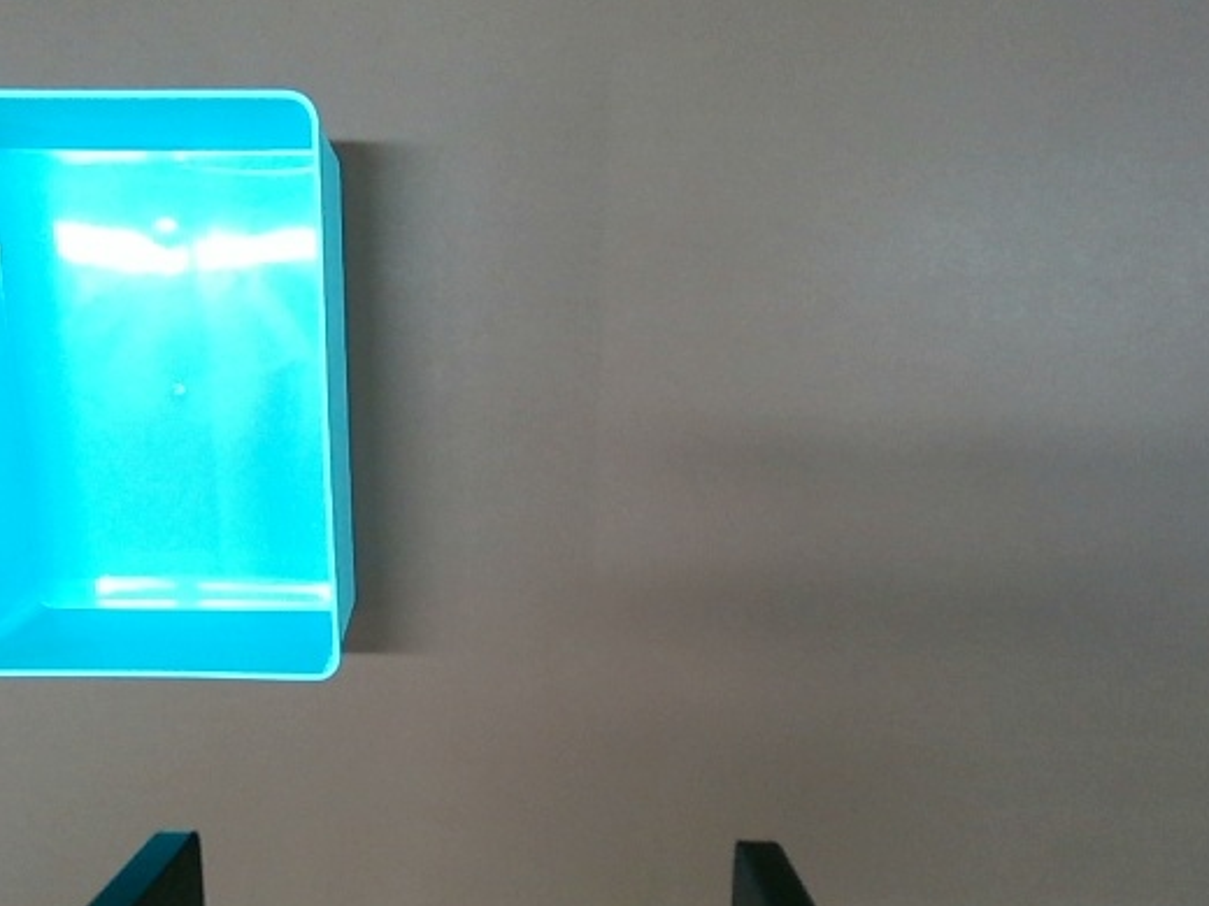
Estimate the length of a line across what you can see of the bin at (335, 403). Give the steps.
Real size ≈ 32.2 cm
Edges: (95, 90), (115, 676)
Apparent size = √((115 − 95)² + (676 − 90)²) = 586 px
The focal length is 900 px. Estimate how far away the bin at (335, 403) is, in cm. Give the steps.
Distance from the camera = focal length × real size ÷ apparent size = 900 × 32.2 ÷ 586 = 49.5 cm
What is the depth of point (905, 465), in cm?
60.1
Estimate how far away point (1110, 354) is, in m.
0.584
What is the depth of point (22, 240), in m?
0.566
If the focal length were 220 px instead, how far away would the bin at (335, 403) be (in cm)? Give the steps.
Distance from the camera = focal length × real size ÷ apparent size = 220 × 32.2 ÷ 586 = 12.1 cm
